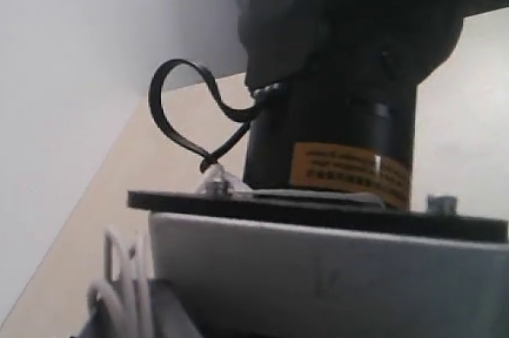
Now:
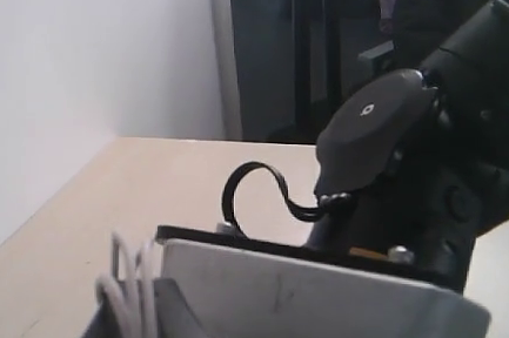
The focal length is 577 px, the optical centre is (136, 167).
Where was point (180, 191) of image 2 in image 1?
[207, 136]
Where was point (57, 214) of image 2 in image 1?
[98, 192]
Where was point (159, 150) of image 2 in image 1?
[181, 100]
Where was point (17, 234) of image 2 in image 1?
[67, 222]
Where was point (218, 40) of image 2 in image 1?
out of view
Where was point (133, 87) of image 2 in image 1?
[142, 45]
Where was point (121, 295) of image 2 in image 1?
on the gripper
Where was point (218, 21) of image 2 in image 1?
out of view
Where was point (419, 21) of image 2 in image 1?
out of view
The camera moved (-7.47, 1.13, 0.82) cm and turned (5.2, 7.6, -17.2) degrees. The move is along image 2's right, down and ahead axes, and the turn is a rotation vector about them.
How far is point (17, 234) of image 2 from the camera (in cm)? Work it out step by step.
Match in image 1: (67, 222)
Lens distortion: small
With the camera's turn undone = (67, 222) rotated by (-5.2, -7.6, 17.2) degrees = (-34, 241)
Disparity in x = -34 - 17 = -51 px
Pixels from centre = -34 - 136 = -170 px
Depth = (focal length * move right - pixels from centre * move ahead) / disparity = (577 * (-7.47) - (-170) * 0.82) / (-51) = (-4310.19 - (-139.4)) / (-51) = -4170.79 / (-51) = 81.8 cm
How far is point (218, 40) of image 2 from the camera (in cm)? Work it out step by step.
Match in image 1: out of view, so can't triangulate
Estimated depth ~ 150.9 cm
